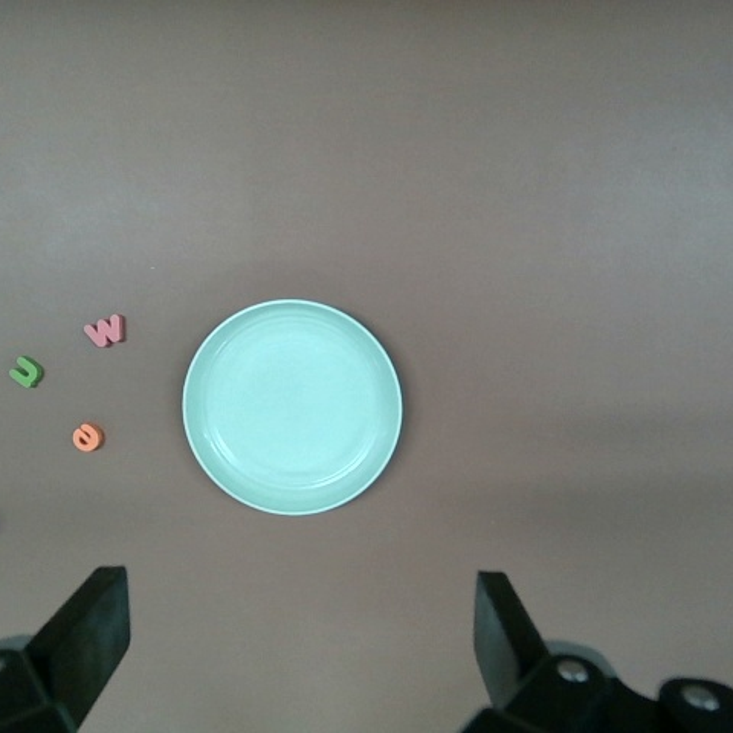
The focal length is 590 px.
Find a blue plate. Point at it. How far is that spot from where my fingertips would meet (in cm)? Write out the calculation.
Where the fingertips would meet: pixel (306, 584), depth ≈ 16.4 cm
Blue plate: pixel (292, 403), depth ≈ 55.4 cm
Ahead = object depth − fingertip depth = 55.4 − 16.4 = 39.0 cm
Right of the fingertips ≈ -3.9 cm
Down from the fingertips ≈ -2.7 cm
Total distance = √(ahead² + right² + down²) = √(39.0² + (-3.9)² + (-2.7)²) = 39.3 cm
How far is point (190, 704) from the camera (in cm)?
60.7
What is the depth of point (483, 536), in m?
0.568
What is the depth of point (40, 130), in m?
0.534
